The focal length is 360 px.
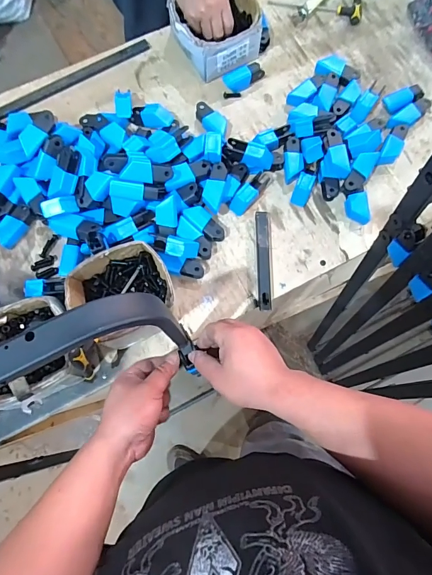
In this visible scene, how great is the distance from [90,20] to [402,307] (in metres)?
2.200

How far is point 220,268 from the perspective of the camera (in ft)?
2.142

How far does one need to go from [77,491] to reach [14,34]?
230.6 cm

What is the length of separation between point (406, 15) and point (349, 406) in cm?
92.6

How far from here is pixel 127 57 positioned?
0.767 meters

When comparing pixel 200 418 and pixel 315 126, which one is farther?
pixel 200 418

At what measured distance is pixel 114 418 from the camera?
40.2cm

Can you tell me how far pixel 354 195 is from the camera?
0.666 meters

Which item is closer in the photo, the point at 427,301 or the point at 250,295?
the point at 427,301

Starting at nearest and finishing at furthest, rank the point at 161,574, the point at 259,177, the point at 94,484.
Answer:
1. the point at 161,574
2. the point at 94,484
3. the point at 259,177

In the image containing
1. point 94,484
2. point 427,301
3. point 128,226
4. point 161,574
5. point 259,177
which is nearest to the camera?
point 161,574

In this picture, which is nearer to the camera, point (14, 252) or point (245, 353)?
point (245, 353)

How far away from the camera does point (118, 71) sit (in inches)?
29.79

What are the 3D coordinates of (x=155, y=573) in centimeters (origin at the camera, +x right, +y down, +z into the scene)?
(-4.4, 20.8, 26.3)

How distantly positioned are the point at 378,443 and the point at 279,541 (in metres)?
0.132

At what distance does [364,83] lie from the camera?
76.8cm

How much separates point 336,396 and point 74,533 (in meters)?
0.281

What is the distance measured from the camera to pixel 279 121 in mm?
743

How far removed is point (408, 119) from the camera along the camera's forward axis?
2.349 ft

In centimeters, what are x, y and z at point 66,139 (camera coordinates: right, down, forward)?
(-27.0, -26.7, 65.4)

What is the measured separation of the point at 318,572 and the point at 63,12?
2461mm

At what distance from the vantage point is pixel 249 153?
643mm

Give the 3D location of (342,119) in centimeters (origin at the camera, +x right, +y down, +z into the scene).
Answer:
(24.6, -32.8, 70.4)
